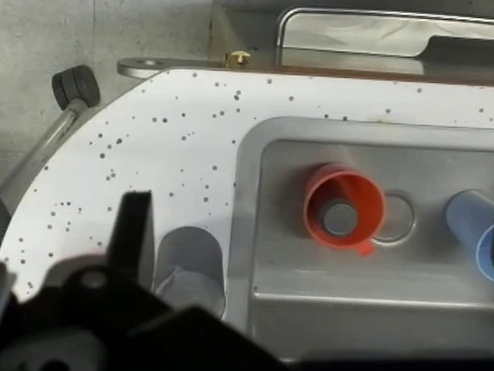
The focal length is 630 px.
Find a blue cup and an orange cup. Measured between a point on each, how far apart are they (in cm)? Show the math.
Blue cup: at (471, 207), depth ≈ 45.8 cm
Orange cup: at (340, 184), depth ≈ 44.7 cm
Difference across the image ≈ 9.8 cm
Depth difference = 45.8 - 44.7 = 1.1 cm
Straight-line distance = sqrt(difference across the image^2 + depth difference^2) = sqrt(9.8^2 + 1.1^2) = 9.9 cm
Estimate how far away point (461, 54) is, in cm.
50.7
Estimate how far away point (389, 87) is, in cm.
39.2
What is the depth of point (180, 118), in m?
0.40
